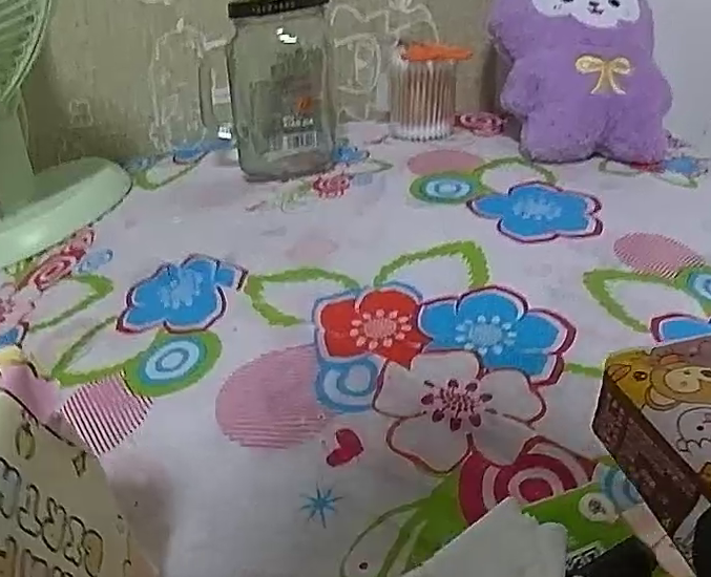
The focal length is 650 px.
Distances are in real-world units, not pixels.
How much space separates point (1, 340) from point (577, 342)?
0.330 m

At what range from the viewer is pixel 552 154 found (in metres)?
0.469

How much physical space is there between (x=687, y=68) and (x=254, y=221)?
17.98 inches

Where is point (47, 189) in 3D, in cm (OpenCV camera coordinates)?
(-26.7, -10.1, 51.3)

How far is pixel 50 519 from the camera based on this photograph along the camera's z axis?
0.134m

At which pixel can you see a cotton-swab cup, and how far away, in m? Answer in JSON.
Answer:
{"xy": [426, 94], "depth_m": 0.520}

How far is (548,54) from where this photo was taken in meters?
0.464

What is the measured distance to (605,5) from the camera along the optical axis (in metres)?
0.464

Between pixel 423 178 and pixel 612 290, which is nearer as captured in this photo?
pixel 612 290

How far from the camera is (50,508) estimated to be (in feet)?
0.444

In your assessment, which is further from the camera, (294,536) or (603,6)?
(603,6)

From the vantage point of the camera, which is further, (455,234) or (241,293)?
(455,234)

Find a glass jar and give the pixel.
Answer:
[283,89]

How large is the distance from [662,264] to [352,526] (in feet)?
0.766

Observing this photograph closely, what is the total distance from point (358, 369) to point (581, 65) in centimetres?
31.8

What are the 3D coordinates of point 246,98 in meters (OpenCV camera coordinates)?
(-0.084, -0.142, 0.459)

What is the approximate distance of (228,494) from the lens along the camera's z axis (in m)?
0.226

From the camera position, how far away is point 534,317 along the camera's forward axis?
11.68 inches

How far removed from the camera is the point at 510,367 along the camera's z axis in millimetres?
266
